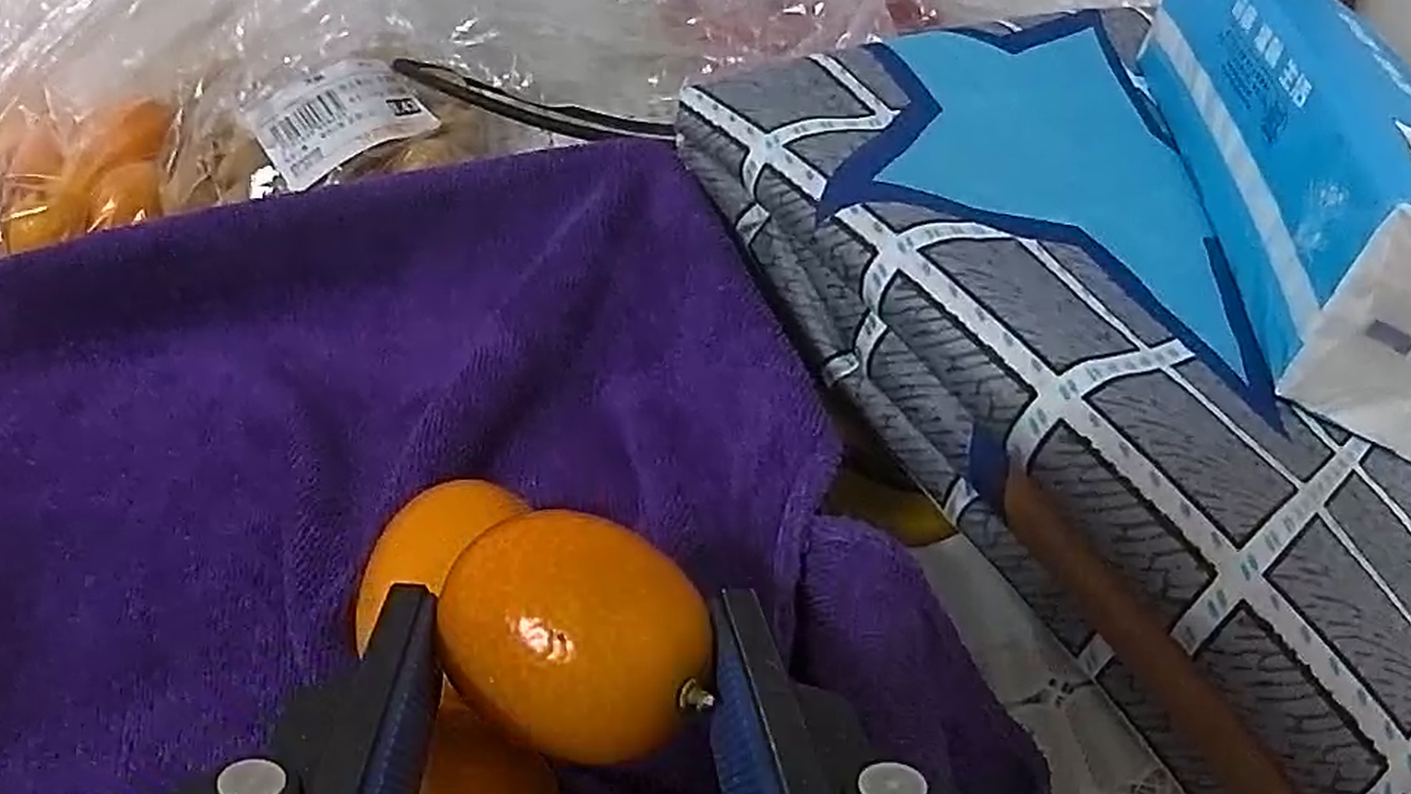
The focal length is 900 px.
Input: How wide is the orange at (574, 633) from the gripper's point of view? Use meters.
Output: 0.033 m.
Input: Which of these is closer to the viewer: the blue tissue pack at (1251, 50) or the orange at (574, 633)?
Output: The orange.
Input: How far off is the blue tissue pack at (1251, 50) from the orange at (574, 633)? Use meters.
Output: 0.220 m.
